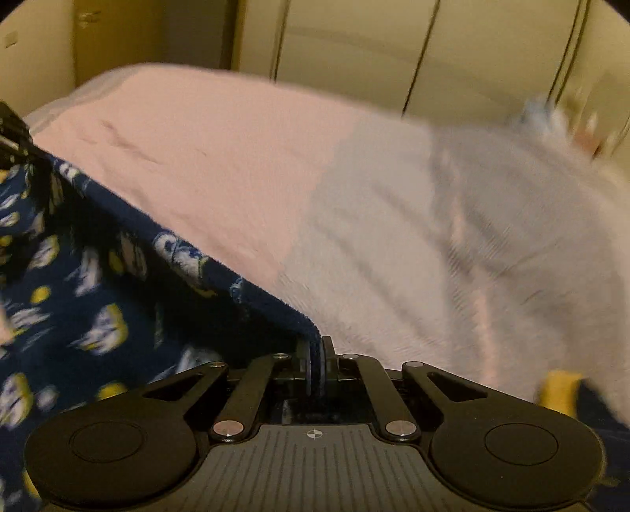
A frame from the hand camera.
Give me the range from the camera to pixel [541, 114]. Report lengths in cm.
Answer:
95 centimetres.
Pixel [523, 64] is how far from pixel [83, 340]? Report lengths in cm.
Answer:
199 centimetres.
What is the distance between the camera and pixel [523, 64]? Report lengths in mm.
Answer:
1003 millimetres.
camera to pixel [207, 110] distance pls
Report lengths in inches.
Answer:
23 inches.
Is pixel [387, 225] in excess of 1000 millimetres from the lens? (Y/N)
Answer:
N.
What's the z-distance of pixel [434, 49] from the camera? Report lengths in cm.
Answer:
114 centimetres.
